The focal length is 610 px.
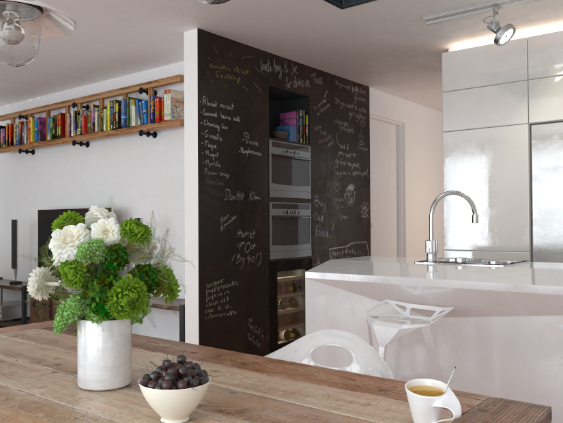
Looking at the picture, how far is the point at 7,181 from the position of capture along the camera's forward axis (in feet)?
22.6

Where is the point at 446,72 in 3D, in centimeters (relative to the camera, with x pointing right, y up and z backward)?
(128, 108, -474)

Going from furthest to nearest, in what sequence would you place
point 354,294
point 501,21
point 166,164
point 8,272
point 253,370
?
point 8,272 > point 166,164 > point 501,21 > point 354,294 > point 253,370

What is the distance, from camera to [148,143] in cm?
540

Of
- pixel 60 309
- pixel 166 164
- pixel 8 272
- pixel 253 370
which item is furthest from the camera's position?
pixel 8 272

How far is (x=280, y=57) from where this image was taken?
5.03 m

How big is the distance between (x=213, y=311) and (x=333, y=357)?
144 cm

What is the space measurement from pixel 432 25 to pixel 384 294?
88.3 inches

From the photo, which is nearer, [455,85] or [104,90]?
[455,85]

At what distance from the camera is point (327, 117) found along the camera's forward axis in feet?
18.4

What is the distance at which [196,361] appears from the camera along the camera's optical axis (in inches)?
68.6

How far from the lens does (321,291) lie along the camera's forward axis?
315 cm

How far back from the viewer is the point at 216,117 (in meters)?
4.41

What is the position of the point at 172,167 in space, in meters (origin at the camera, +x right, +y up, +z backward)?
(-0.94, 0.38, -5.20)

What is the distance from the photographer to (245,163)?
4653 mm

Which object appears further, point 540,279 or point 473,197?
point 473,197

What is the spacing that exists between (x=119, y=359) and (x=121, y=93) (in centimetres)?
433

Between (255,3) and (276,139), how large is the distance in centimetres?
138

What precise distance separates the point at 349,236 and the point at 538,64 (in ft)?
7.56

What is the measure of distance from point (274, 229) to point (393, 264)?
5.62 feet

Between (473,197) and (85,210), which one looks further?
(85,210)

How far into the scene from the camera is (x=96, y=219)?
150 cm

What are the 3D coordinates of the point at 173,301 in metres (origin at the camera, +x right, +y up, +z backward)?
(-0.88, -0.74, -4.93)
